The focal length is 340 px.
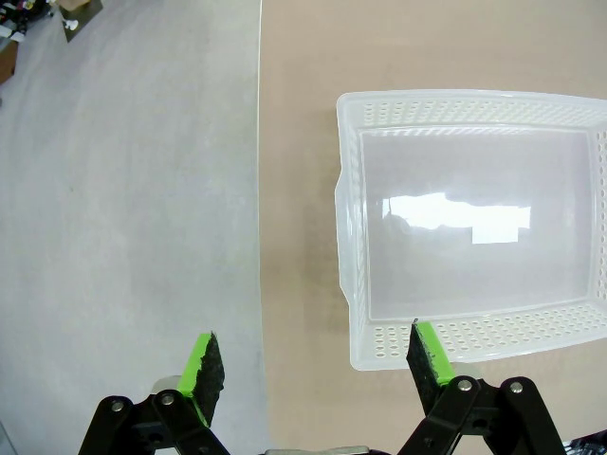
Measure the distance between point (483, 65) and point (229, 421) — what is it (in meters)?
1.500

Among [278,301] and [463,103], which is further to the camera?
[278,301]

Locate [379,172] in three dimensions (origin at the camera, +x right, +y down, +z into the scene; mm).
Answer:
(70, -54, 306)

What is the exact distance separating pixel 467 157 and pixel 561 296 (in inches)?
7.19

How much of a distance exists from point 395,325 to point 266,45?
12.01 inches

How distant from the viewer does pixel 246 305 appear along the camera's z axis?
1.235 m

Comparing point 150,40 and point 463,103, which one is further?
point 150,40

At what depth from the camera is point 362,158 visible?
1.008 feet

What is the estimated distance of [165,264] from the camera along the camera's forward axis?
4.207 ft

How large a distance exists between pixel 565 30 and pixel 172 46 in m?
1.341

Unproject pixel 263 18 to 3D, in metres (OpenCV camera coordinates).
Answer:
(-0.041, -0.220, 0.305)

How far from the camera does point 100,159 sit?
50.88 inches

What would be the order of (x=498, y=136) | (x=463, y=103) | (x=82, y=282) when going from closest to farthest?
(x=463, y=103)
(x=498, y=136)
(x=82, y=282)

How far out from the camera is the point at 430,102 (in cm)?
23.7

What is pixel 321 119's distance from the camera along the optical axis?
1.014 feet

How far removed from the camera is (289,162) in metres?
0.319

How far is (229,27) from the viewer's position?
1127 millimetres

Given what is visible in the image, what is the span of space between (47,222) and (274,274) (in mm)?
1641

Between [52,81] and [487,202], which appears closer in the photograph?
[487,202]

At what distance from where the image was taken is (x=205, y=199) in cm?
122.0

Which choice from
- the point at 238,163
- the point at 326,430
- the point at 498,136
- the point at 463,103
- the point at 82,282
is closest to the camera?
the point at 463,103

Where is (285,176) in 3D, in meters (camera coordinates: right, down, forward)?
(-0.017, -0.052, 0.321)

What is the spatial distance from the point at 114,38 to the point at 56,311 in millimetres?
1384
